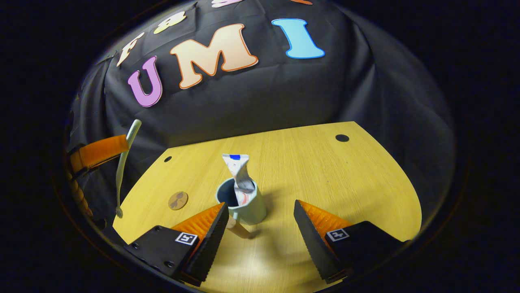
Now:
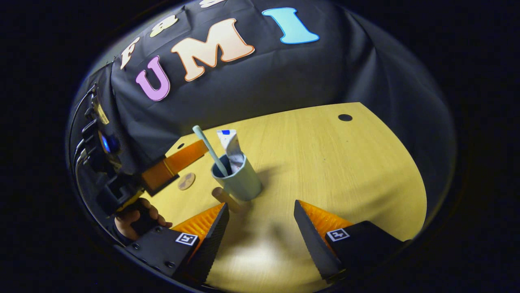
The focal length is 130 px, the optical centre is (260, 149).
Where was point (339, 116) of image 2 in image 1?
[336, 136]
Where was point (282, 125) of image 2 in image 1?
[280, 144]
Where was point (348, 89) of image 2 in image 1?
[344, 108]
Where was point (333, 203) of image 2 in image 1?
hidden
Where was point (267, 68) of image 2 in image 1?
[268, 83]
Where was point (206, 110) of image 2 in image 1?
[198, 123]
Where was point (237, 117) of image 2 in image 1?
[231, 133]
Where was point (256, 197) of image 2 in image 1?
[262, 221]
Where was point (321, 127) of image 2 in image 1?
[320, 147]
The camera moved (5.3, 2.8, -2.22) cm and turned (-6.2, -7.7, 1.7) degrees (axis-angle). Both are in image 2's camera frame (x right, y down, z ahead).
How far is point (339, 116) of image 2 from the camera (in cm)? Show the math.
In image 1: (336, 136)
Lens distortion: too large to triangulate
Depth ≈ 42.0 cm
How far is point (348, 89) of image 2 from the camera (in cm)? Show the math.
In image 1: (344, 108)
Lens distortion: too large to triangulate
Depth ≈ 44.0 cm
